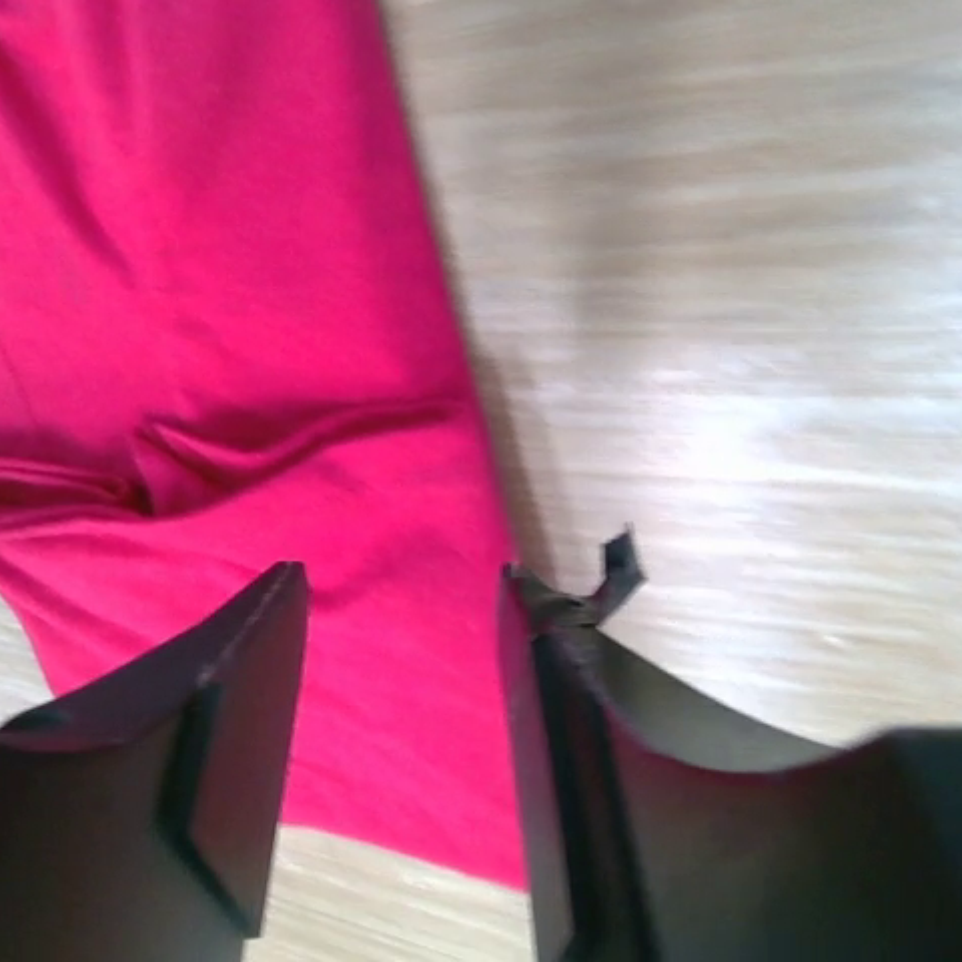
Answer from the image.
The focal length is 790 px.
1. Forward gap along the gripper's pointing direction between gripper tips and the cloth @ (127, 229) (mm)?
About 96 millimeters.
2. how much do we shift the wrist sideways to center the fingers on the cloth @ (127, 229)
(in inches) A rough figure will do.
About 3 inches to the left, I think.
